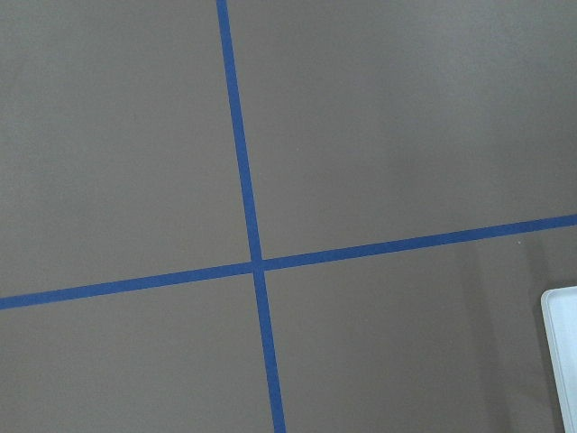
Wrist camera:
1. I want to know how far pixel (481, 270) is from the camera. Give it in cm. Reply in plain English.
Roughly 37.6 cm.
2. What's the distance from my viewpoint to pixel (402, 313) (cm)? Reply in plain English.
Looks like 36.9 cm.
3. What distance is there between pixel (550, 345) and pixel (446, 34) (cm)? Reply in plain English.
Around 30.2 cm.
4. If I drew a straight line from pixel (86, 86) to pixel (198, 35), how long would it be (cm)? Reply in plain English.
I'd say 11.4 cm.
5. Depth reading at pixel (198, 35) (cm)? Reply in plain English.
It's about 39.5 cm away.
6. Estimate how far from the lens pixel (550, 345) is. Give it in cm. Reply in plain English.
Somewhere near 36.7 cm.
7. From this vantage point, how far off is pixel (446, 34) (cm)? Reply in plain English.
About 40.5 cm from the camera.
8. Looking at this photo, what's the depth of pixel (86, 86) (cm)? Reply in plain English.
Its depth is about 38.5 cm.
